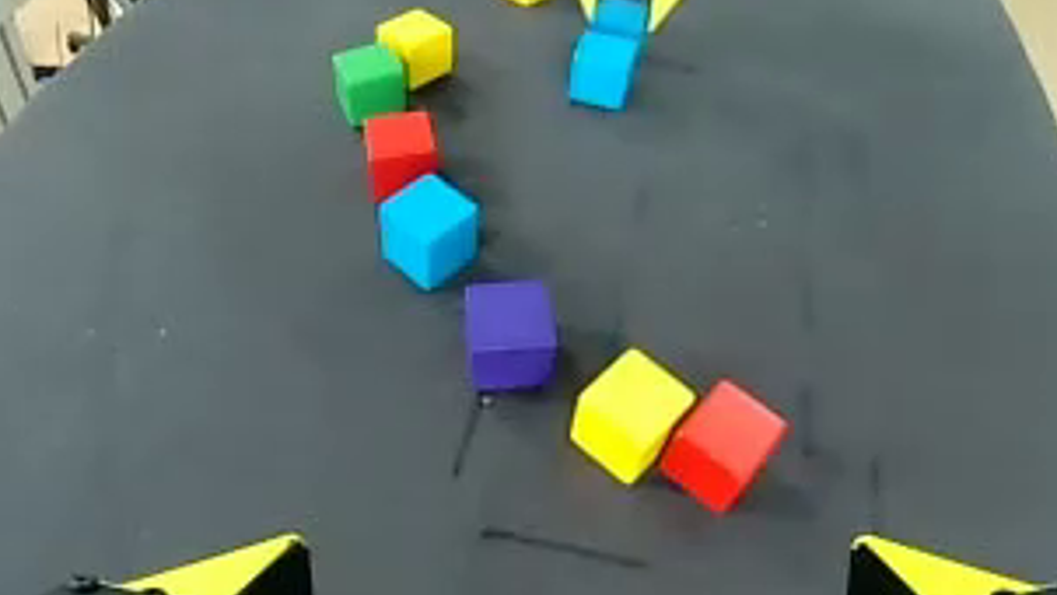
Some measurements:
Q: how long is the thing, the red cube at (x=712, y=456)
Give it in inches. Leave out the unit.
A: 1.6
Q: Hey, how wide's the purple cube at (x=509, y=313) in inches? Leave out the unit.
A: 1.3
Q: Which one is farther, camera-wise: the blue cube at (x=425, y=218) or the yellow cube at (x=628, y=411)?
A: blue cube
Q: open gripper how much for the yellow cube at (x=628, y=411) in inches? Leave out the unit.
A: 1.2
Q: How far is the red cube at (x=712, y=456) from me, looking through this camera in inches? Leave out the unit.
A: 9.5
